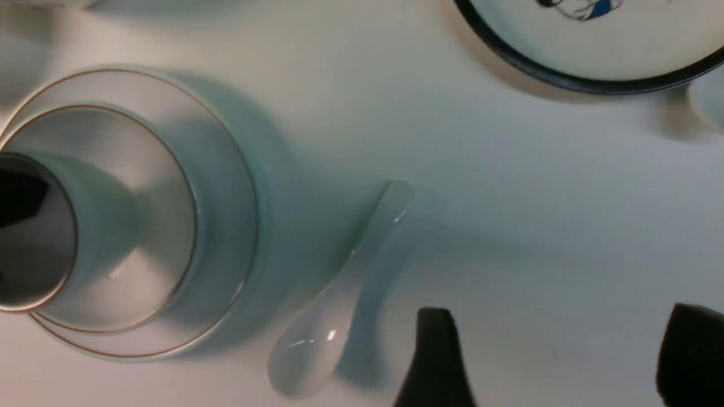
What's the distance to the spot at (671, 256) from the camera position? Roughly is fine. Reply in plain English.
0.30 m, roughly.
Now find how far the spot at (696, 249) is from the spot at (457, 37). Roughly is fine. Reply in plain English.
0.18 m
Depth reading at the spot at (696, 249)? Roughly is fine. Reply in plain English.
0.30 m from the camera.
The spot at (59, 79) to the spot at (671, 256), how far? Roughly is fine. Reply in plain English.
Around 0.39 m.
